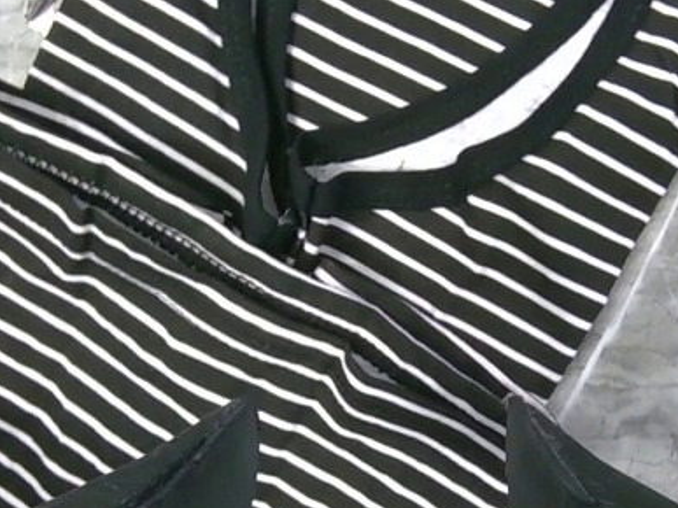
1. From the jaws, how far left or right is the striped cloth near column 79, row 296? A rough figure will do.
left: 0.10 metres
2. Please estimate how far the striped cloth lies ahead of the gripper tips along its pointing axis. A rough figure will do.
about 0.06 metres
